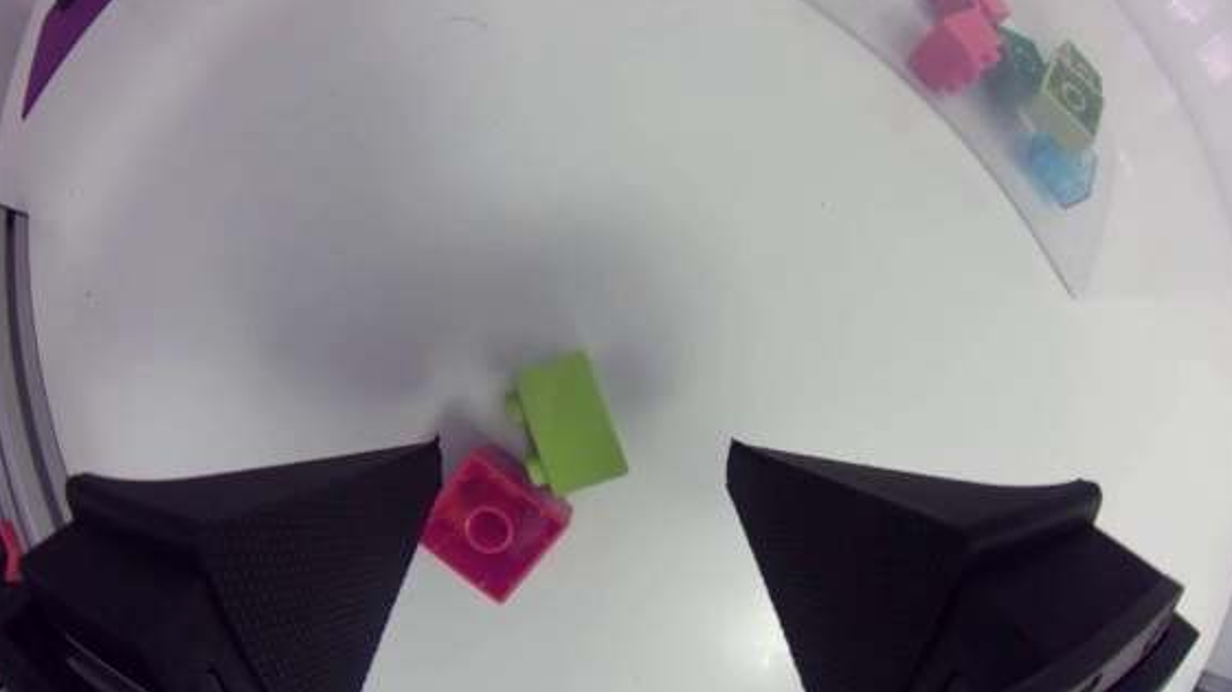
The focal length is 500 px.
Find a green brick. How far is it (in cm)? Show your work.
Position in the image: (554, 403)
Edge pixels: (540, 363), (584, 487)
Size in the image = √((584 − 540)² + (487 − 363)²) = 132 px
Physical size ≈ 3.1 cm
Distance = focal length × physical size ÷ size in the image = 500 × 3.1 ÷ 132 = 11.7 cm
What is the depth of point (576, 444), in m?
0.115
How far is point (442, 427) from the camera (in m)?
0.147
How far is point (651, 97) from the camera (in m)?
0.159
